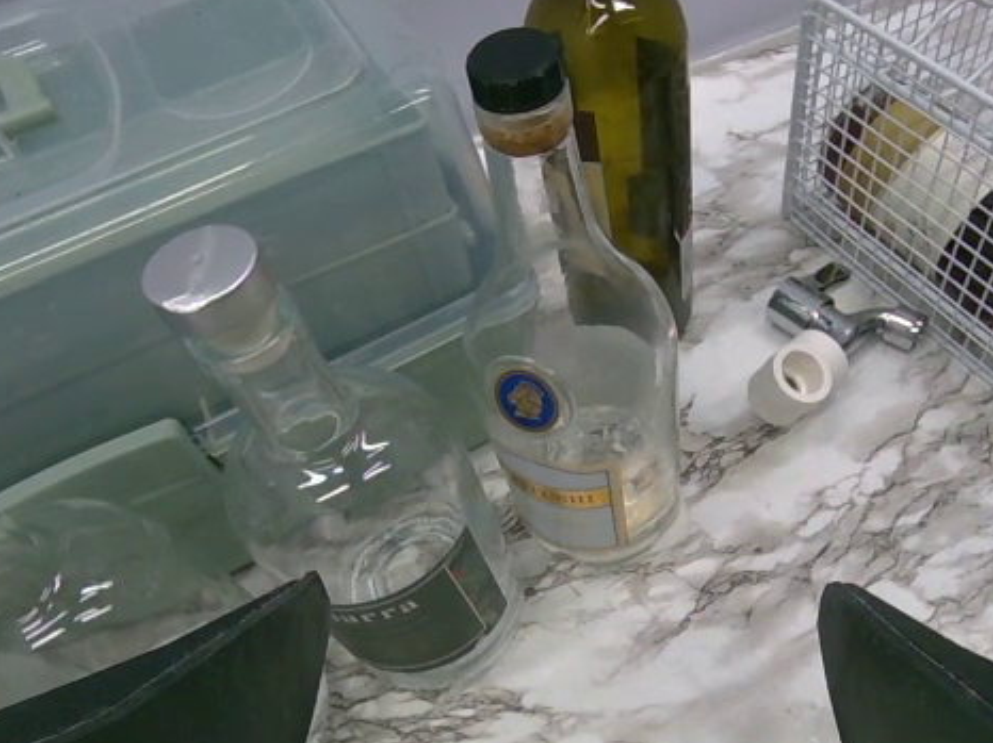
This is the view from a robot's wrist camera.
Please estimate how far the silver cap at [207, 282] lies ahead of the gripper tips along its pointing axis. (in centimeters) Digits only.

10.8

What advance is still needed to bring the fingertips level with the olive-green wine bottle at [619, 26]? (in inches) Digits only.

11.4

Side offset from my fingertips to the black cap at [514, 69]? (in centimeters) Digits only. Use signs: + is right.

-2.0

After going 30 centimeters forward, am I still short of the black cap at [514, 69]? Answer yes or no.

no

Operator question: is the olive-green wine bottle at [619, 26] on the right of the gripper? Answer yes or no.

yes

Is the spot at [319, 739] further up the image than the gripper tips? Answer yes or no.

no

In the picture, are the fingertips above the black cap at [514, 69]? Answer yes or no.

no

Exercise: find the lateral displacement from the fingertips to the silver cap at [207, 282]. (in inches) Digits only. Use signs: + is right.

-4.0

